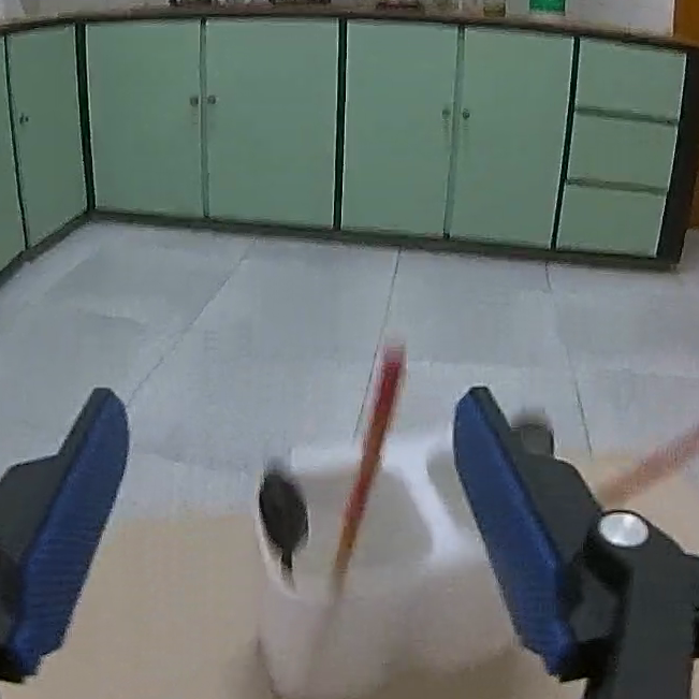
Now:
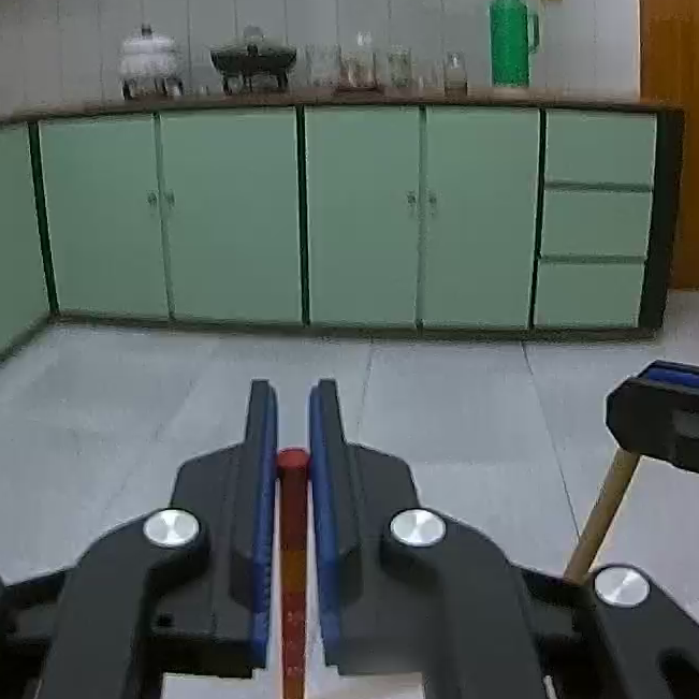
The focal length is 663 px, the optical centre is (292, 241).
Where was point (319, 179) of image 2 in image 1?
[357, 89]
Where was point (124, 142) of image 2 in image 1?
[169, 43]
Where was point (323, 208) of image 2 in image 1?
[360, 117]
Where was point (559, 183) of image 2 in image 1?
[589, 108]
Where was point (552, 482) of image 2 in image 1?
[565, 389]
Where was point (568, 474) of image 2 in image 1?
[582, 384]
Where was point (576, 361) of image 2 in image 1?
[594, 282]
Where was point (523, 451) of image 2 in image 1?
[539, 359]
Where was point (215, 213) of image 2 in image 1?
[254, 116]
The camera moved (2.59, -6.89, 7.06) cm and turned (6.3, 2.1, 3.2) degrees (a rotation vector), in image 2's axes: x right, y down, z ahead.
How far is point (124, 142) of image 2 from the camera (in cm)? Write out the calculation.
Same point in image 1: (169, 43)
Lens distortion: too large to triangulate
Estimated depth ≈ 206.0 cm
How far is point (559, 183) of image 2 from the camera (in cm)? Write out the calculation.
Same point in image 1: (589, 108)
Lens distortion: too large to triangulate
Estimated depth ≈ 182.7 cm
